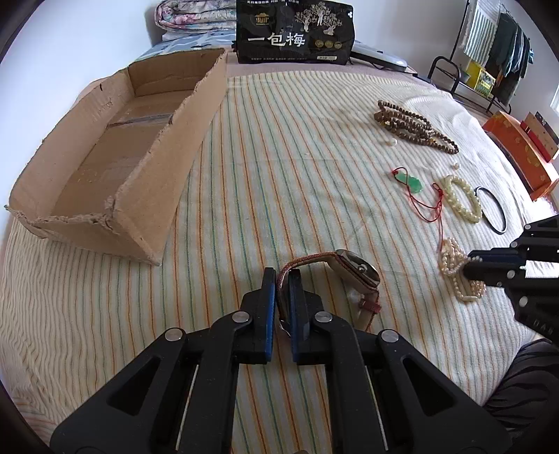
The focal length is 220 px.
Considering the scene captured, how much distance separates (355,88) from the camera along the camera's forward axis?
0.892 feet

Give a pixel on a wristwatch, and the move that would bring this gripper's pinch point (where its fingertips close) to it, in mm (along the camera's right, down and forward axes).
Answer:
(353, 270), offset (41, -6, -17)

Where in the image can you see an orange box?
(516,153)

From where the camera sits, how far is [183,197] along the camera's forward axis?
0.493 ft

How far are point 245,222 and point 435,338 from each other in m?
0.157

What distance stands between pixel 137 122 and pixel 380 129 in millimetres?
287

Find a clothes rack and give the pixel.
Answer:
(489, 52)

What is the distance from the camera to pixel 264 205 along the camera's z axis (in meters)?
0.149

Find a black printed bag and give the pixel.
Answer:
[295, 31]

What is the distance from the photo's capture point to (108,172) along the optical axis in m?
0.156

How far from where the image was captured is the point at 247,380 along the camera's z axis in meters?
0.092

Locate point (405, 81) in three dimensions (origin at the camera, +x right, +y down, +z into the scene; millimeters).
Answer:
(290, -322, 359)

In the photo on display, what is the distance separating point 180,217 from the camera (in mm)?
141

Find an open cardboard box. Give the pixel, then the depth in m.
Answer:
(115, 157), 0.166 m

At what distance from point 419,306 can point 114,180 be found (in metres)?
0.265

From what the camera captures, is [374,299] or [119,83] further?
[119,83]

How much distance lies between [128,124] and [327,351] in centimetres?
29.0

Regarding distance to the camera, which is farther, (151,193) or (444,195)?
(444,195)

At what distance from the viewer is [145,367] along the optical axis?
4.7 centimetres

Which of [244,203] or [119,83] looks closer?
[244,203]

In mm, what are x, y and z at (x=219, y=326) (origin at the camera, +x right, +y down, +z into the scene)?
(-23, 40, 71)

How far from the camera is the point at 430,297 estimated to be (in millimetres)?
118
